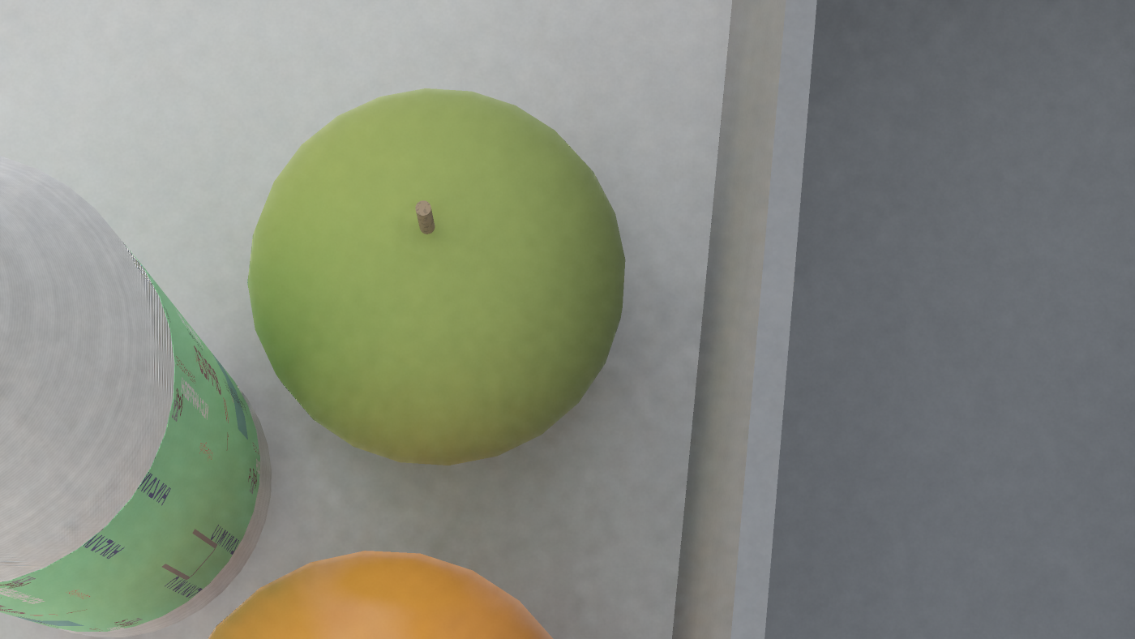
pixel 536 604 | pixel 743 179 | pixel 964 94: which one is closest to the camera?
pixel 743 179

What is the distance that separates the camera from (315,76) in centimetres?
36.9

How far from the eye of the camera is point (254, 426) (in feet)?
1.095

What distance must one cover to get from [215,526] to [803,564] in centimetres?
11.1

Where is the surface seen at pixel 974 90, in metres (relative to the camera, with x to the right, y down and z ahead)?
(0.082, -0.046, 0.367)

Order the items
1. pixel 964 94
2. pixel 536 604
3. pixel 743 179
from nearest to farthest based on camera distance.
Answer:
pixel 743 179 < pixel 536 604 < pixel 964 94

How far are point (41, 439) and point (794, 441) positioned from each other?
0.538ft

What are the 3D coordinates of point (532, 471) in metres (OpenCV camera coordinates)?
(-0.007, 0.029, 0.350)

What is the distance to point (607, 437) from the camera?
0.351m

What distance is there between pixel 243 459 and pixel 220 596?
0.132 ft

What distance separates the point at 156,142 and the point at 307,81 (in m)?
0.033

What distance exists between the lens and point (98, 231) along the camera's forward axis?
0.243m

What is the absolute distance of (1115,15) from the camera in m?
0.371

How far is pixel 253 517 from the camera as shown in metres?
0.334

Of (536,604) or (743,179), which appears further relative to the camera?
(536,604)

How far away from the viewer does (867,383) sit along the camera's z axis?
1.153 feet

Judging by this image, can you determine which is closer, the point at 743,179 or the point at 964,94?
the point at 743,179

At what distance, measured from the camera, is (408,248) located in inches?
11.63

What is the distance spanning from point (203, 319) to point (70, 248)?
0.401ft

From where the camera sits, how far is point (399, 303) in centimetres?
29.5

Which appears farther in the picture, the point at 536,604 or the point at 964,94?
the point at 964,94

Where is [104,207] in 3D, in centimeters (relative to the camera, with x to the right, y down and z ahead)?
(-9.3, -2.2, 36.2)

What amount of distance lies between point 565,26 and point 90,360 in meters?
0.167
